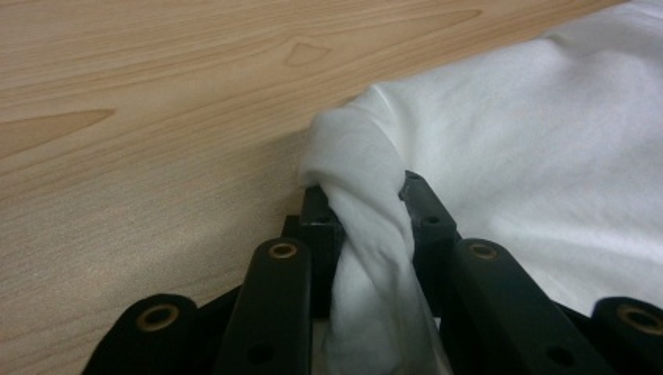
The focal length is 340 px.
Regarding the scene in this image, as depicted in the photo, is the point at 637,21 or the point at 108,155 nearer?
the point at 108,155

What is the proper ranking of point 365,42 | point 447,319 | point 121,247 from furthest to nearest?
point 365,42 > point 121,247 > point 447,319

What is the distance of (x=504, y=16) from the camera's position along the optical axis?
0.178 m

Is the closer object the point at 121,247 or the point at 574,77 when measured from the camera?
the point at 121,247

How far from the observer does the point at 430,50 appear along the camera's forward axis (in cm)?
15.5

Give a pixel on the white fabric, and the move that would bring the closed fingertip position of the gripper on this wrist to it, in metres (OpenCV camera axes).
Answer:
(368, 235), offset (-0.001, 0.004, -0.032)

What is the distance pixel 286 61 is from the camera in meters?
0.136

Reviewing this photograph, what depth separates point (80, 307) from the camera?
88 millimetres

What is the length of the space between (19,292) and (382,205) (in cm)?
9.6

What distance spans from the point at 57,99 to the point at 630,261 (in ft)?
0.644

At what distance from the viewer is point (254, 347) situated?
0.051 metres

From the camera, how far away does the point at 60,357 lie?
0.273 feet

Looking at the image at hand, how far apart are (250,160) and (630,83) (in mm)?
188

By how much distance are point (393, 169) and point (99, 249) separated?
0.279ft

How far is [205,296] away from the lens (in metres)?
0.095

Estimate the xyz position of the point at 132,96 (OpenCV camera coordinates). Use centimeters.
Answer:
(-6.9, -3.2, 11.6)

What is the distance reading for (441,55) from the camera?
0.510 feet

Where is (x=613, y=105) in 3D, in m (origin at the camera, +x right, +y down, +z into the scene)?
(0.131, -0.038, 0.156)
